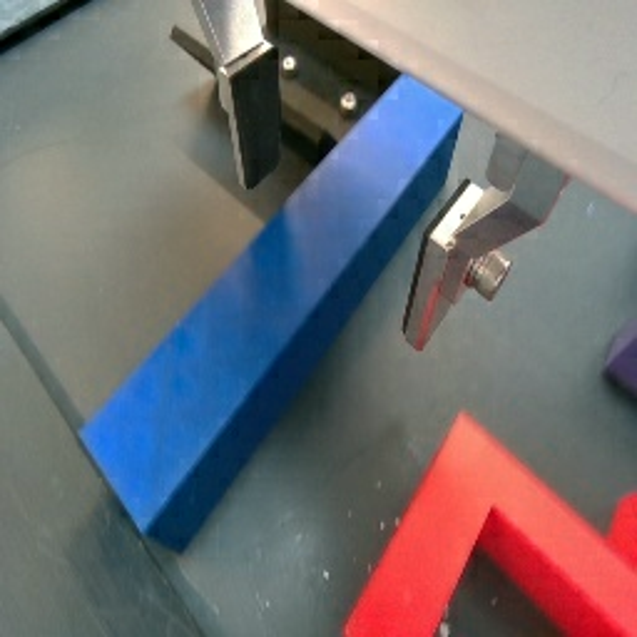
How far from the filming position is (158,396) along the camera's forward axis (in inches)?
5.33

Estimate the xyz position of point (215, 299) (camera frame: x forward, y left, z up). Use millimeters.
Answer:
(151, 37, 5)

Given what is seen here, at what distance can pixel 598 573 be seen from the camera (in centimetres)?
11.6

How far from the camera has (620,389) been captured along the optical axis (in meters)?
0.172

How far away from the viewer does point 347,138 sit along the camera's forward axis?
0.188 meters

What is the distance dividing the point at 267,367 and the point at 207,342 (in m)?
0.024

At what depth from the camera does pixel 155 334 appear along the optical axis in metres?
0.189

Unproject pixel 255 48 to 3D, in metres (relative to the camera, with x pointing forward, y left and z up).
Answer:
(0.154, 0.023, 0.081)

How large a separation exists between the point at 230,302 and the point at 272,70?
7.4 centimetres

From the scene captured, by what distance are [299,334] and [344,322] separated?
0.139ft

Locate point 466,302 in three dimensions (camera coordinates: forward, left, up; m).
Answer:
(0.193, -0.077, 0.006)

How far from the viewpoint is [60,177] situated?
0.775ft

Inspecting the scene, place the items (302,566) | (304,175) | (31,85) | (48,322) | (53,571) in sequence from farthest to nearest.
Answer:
(31,85) > (304,175) > (48,322) > (302,566) > (53,571)

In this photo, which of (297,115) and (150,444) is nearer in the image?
(150,444)

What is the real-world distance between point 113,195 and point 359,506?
191 mm

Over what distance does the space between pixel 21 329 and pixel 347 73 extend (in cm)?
22.2

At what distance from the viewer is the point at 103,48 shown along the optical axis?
0.966ft

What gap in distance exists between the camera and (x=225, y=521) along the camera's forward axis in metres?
0.153

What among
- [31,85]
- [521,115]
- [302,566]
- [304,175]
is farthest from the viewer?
[31,85]

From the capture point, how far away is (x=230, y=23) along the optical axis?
0.148 meters

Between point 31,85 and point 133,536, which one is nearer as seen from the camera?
point 133,536

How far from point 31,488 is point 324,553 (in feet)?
0.354

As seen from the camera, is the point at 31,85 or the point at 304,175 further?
the point at 31,85
